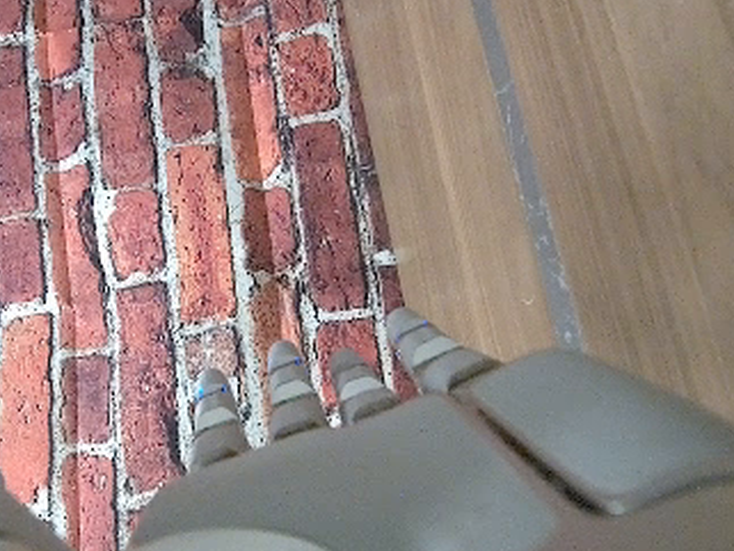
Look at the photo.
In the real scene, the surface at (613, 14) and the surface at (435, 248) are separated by 222 millimeters, point to point.
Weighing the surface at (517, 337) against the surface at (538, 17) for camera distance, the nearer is the surface at (538, 17).
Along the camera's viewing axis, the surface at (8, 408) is 444 millimeters out.
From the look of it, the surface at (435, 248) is 420 millimeters from the camera.
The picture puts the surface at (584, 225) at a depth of 242 millimeters.
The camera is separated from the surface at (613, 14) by 210 millimeters.
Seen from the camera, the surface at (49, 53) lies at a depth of 520 millimeters.
